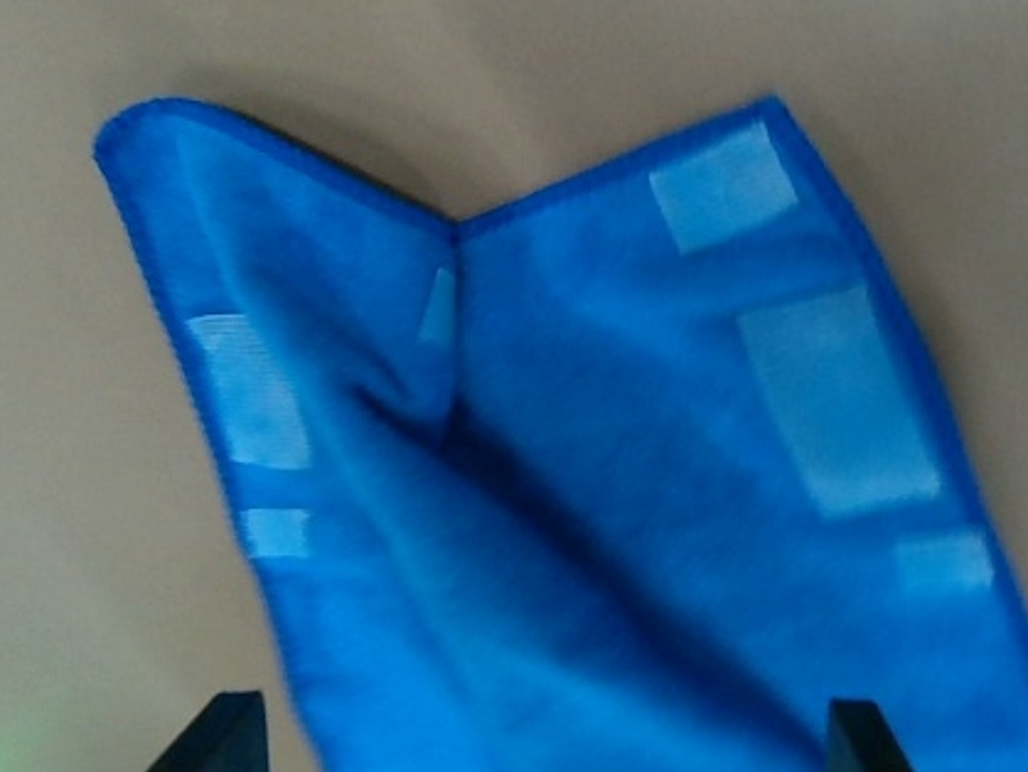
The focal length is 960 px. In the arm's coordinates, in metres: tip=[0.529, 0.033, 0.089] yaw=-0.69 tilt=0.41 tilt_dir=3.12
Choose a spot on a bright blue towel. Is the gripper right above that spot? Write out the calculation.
Bright blue towel: pixel (593, 465)
Where the gripper would land: (685, 485)
Gap right in the picture: about -0.025 m
Gap up in the picture: about 0.002 m
Picture right, in the arm's axes = (cos(yaw), sin(yaw)) = (cos(-0.69), sin(-0.69)) = (0.771, -0.637)
Picture up, in the arm's axes = (-sin(yaw), cos(yaw)) = (0.637, 0.771)
Move = gap right * picture right + gap up * picture up = -0.025 * (0.771, -0.637) + 0.002 * (0.637, 0.771) = (-0.018, 0.017) m
New position = tip + move = (0.529, 0.033) + (-0.018, 0.017) = (0.511, 0.050) m
Length of the move = sqrt((-0.018)^2 + 0.017^2) = 0.025 m
Lined up (within 0.02 m)? 0.025 >= 0.02, so no
